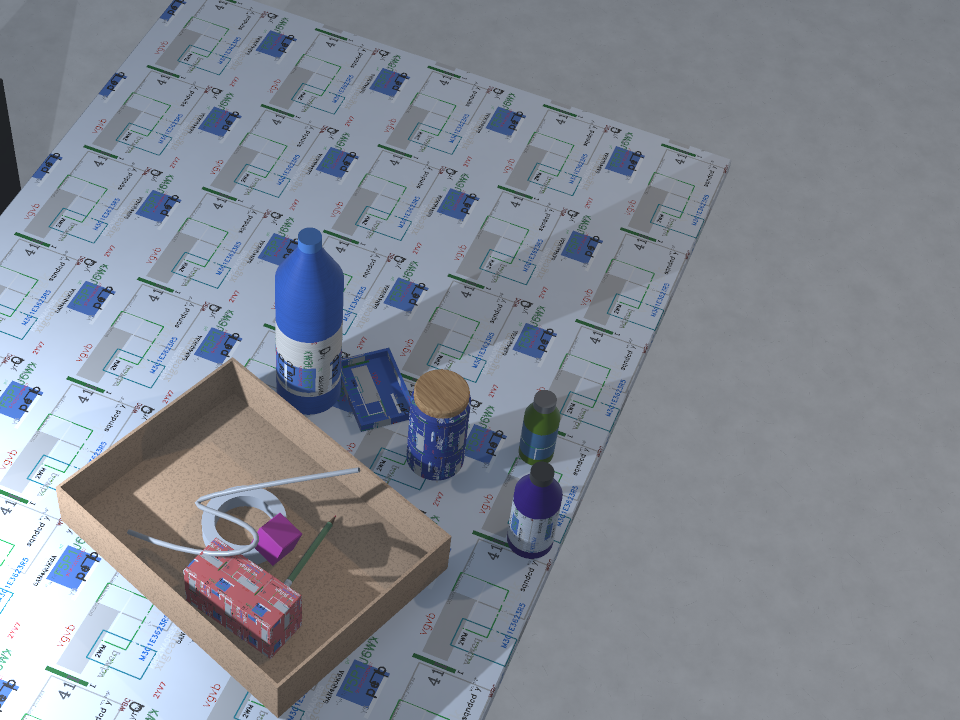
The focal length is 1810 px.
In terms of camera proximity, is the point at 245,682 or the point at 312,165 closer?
the point at 245,682

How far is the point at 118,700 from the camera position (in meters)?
2.174

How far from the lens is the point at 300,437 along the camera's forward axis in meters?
2.403

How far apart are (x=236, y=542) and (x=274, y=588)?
14.4 centimetres

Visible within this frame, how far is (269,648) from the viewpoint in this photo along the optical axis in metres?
2.201

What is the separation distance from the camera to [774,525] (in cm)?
351.0

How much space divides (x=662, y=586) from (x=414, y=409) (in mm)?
1223

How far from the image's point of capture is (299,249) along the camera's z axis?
7.393 ft

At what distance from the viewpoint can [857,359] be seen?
3.790m

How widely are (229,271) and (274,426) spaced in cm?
28.9

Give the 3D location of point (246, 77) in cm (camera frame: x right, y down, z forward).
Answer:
(-37.0, -44.7, 286.6)

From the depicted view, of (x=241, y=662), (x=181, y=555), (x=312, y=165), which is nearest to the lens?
(x=241, y=662)

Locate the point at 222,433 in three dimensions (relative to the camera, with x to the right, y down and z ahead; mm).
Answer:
(-345, 99, 2427)

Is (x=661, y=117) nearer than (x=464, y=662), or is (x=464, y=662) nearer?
(x=464, y=662)

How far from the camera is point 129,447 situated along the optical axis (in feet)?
7.683

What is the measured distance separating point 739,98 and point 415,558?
223.3cm

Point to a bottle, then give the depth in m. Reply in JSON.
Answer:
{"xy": [535, 512], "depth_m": 2.263}

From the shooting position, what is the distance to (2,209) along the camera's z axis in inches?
142.73
